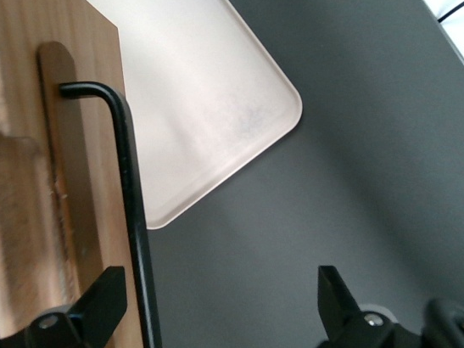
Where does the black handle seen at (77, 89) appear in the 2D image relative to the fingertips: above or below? above
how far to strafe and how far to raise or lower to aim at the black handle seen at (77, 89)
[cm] left by 6.9 cm, then up by 8.6 cm
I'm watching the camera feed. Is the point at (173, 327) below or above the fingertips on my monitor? below
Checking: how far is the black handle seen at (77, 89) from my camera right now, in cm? approx. 15.8 cm
